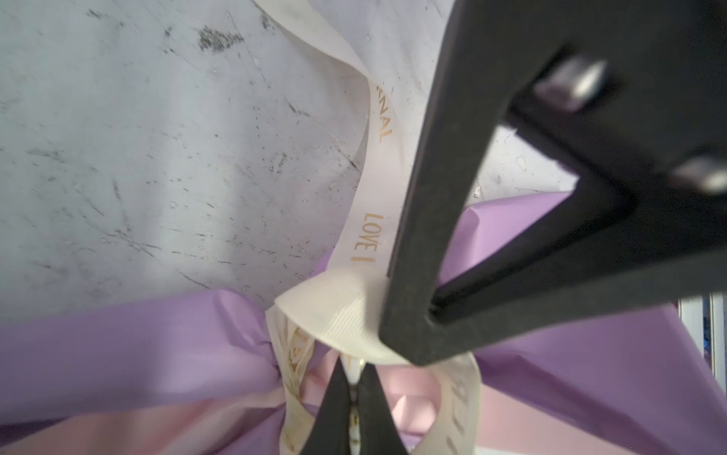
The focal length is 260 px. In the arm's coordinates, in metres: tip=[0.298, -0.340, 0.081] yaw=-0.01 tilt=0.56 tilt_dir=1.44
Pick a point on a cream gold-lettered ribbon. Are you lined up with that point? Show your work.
Cream gold-lettered ribbon: at (334, 304)
Where the gripper would land: (346, 321)
Gap right in the image ≈ -0.008 m
Gap up in the image ≈ 0.027 m
Image right, in the arm's axes = (cos(yaw), sin(yaw)) = (cos(-0.01), sin(-0.01)) = (1.000, -0.010)
Image up, in the arm's axes = (-sin(yaw), cos(yaw)) = (0.010, 1.000)
Move = gap right × image right + gap up × image up = -0.008 × (1.000, -0.010) + 0.027 × (0.010, 1.000) = (-0.008, 0.027) m
Target = tip + move = (0.298, -0.340) + (-0.008, 0.027) = (0.290, -0.313) m
Length of the move = √((-0.008)² + 0.027²) = 0.028 m
Lined up (within 0.02 m)? 0.028 ≥ 0.02, so no
